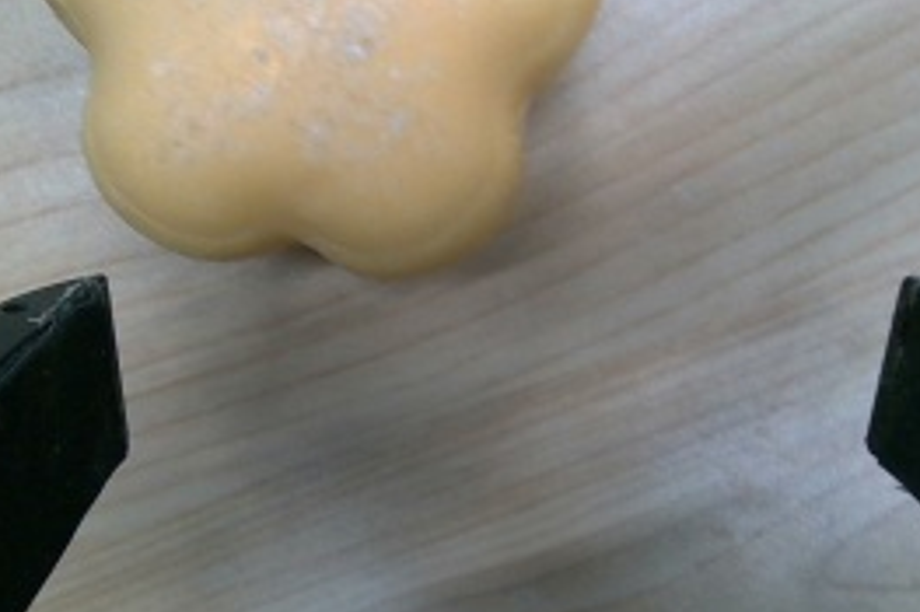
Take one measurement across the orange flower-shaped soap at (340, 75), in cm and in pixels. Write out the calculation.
Physical size ≈ 5.1 cm
Endpoints: (92, 75), (557, 75)
Apparent size = 557 - 92 = 465 px
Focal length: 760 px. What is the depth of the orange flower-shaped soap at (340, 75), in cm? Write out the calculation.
Distance = focal length × physical size / apparent size = 760 × 5.1 / 465 = 8.3 cm
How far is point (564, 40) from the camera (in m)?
0.081
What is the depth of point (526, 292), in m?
0.114
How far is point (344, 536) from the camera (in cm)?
12.3
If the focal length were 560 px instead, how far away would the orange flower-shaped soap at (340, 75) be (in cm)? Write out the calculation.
Distance = focal length × physical size / apparent size = 560 × 5.1 / 465 = 6.1 cm
